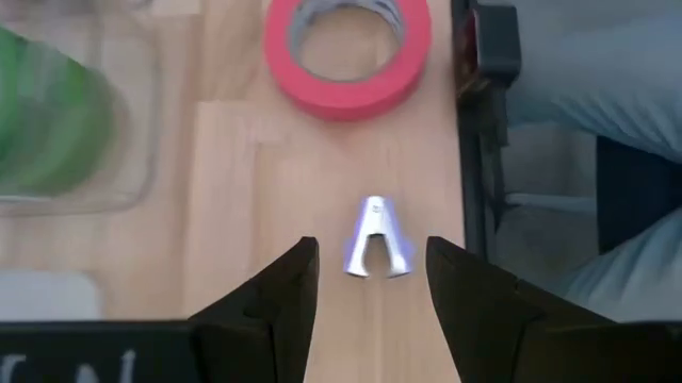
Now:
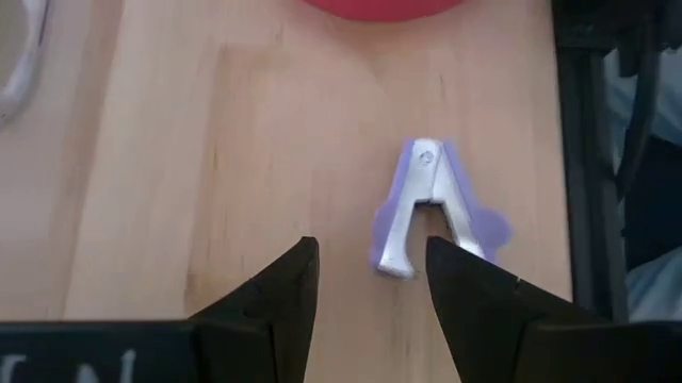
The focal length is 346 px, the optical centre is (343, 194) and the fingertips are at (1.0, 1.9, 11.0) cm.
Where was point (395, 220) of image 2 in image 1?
[356, 246]
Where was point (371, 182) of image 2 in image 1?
[344, 224]
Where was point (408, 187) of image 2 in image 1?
[364, 226]
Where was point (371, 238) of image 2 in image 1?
[343, 256]
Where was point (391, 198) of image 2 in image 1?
[354, 233]
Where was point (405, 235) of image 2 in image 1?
[362, 254]
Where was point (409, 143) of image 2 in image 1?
[366, 198]
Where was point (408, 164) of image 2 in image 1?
[365, 212]
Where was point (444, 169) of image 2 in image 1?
[386, 215]
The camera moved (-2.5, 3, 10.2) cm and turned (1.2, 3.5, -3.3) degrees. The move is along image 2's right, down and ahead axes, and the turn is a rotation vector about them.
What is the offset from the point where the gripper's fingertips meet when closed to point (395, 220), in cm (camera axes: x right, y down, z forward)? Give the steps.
Same point in image 1: (356, 246)
Lens distortion: small
Without the rotation = (356, 246) rotated by (-1.2, -3.5, 3.3) degrees = (332, 253)
Parallax in x = 332 - 395 = -63 px
Pixels from centre = 332 - 343 = -11 px
Depth = (focal length * move right - pixels from centre * move ahead) / parallax = (346 * (-2.5) - (-11) * 10.2) / (-63) = (-865 - (-112.2)) / (-63) = -752.8 / (-63) = 11.9 cm
Right of the camera = (x - centre x) * depth / focal length = (395 - 343) * 11.9 / 346 = 1.8 cm
Down from the camera = (y - centre y) * depth / focal length = (220 - 194) * 11.9 / 346 = 0.9 cm
From the fingertips = (right, down, depth) - fingertips = (1.8, 0.9, 11.9) - (1.0, 1.9, 11.0) = (0.8, -1.0, 0.9) cm
Is that point where the fingertips would close? maybe
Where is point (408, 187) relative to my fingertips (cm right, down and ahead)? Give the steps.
Same point in image 1: (364, 226)
Lens distortion: small
Without the rotation = (364, 226) rotated by (-1.2, -3.5, 3.3) degrees = (341, 234)
Parallax in x = 341 - 408 = -67 px
Pixels from centre = 341 - 343 = -2 px
Depth = (focal length * move right - pixels from centre * move ahead) / parallax = (346 * (-2.5) - (-2) * 10.2) / (-67) = (-865 - (-20.4)) / (-67) = -844.6 / (-67) = 12.6 cm
Right of the camera = (x - centre x) * depth / focal length = (408 - 343) * 12.6 / 346 = 2.4 cm
Down from the camera = (y - centre y) * depth / focal length = (187 - 194) * 12.6 / 346 = -0.3 cm
From the fingertips = (right, down, depth) - fingertips = (2.4, -0.3, 12.6) - (1.0, 1.9, 11.0) = (1.4, -2.2, 1.6) cm
Is that point where the fingertips would close? no
